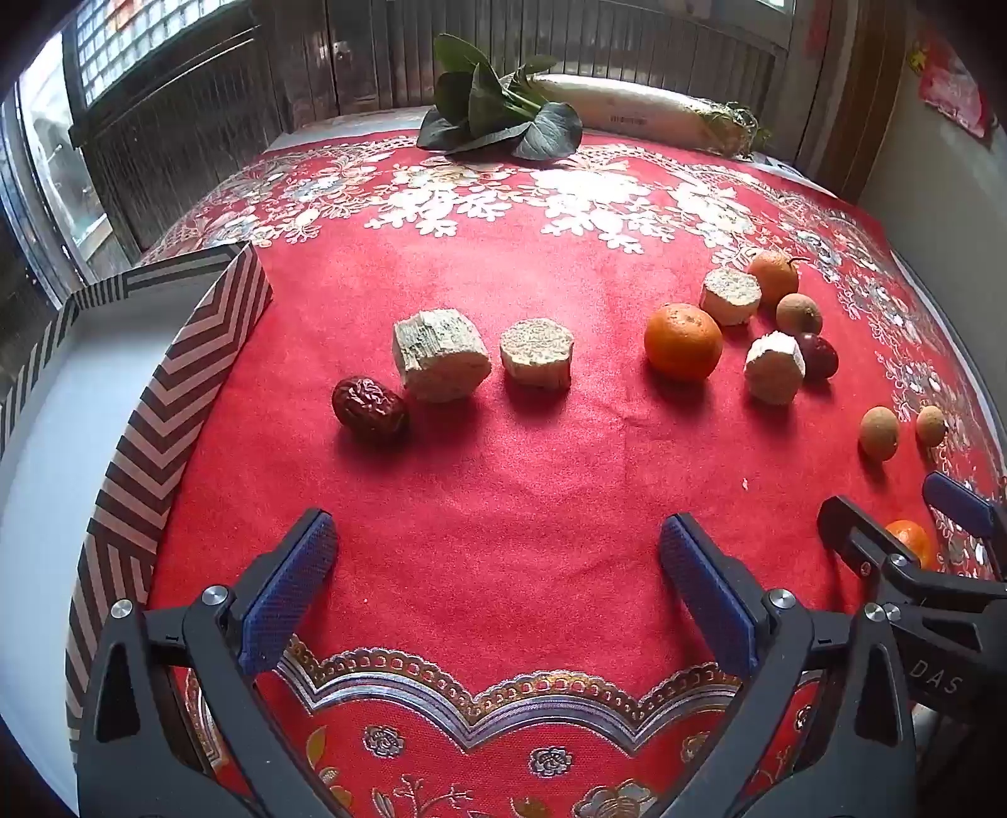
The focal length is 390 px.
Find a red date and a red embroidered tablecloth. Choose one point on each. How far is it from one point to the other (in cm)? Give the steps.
Red date: pixel (370, 408), depth ≈ 12.0 cm
Red embroidered tablecloth: pixel (504, 504), depth ≈ 11.7 cm
Gap in the image plane ≈ 5.2 cm
Depth gap = 12.0 − 11.7 = 0.3 cm
Distance = √(gap in the image plane² + depth gap²) = √(5.2² + 0.3²) = 5.2 cm
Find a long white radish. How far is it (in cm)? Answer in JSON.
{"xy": [636, 111], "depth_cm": 30.7}
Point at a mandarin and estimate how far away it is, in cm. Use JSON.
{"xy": [683, 341], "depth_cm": 12.9}
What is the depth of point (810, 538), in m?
0.105
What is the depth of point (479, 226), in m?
0.207
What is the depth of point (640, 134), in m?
0.328
